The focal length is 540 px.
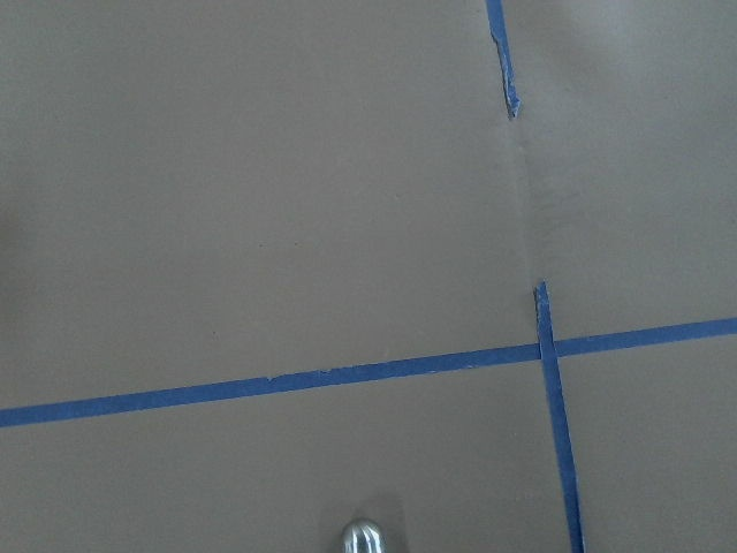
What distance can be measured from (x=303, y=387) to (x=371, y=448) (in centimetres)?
5.3

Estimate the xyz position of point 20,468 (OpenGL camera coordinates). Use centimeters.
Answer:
(-19.6, -10.6, -29.9)

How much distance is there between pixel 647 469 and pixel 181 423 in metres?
0.275

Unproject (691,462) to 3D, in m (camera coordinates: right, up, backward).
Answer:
(0.193, -0.109, -0.319)

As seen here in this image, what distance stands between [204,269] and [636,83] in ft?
0.980

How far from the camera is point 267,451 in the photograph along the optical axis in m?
0.307

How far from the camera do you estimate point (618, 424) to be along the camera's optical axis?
0.319 metres

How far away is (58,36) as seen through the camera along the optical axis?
331 mm

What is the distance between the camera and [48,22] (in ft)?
1.088

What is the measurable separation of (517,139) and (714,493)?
24.4cm

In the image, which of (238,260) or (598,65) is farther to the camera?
(598,65)

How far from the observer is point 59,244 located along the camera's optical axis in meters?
0.315

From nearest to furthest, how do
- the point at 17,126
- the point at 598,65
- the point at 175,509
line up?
the point at 175,509 → the point at 17,126 → the point at 598,65

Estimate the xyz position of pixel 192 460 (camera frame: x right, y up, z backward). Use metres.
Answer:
(-0.100, -0.103, -0.304)

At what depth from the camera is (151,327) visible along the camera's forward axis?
31.2cm

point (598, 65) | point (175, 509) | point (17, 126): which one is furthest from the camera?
point (598, 65)

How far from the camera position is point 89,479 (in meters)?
0.300

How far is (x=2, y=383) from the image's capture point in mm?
304

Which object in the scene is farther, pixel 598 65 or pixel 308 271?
pixel 598 65

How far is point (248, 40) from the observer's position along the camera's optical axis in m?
0.337

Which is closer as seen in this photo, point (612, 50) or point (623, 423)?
point (623, 423)

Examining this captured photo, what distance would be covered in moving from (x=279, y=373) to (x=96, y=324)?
0.110m

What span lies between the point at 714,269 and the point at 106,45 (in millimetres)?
404
